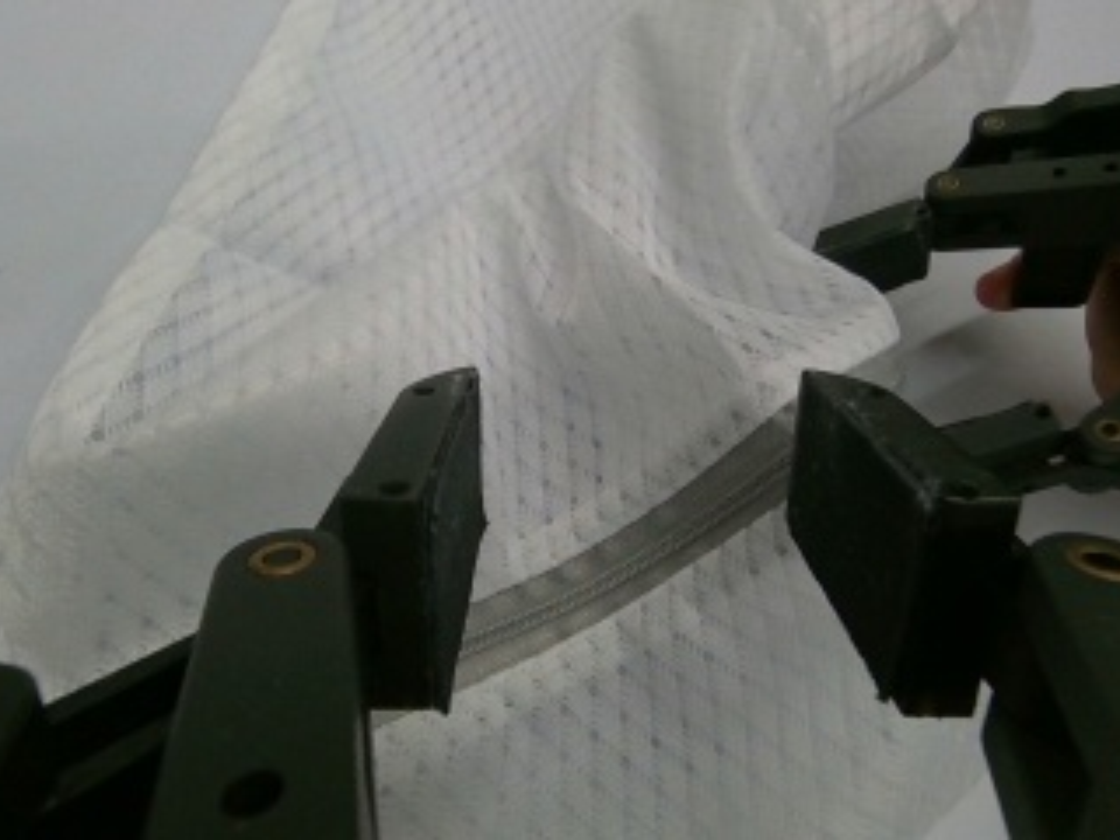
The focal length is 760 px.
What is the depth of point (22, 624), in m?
0.119
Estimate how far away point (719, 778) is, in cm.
13.4
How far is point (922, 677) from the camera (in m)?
0.076
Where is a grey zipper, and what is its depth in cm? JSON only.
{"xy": [610, 565], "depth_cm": 12.8}
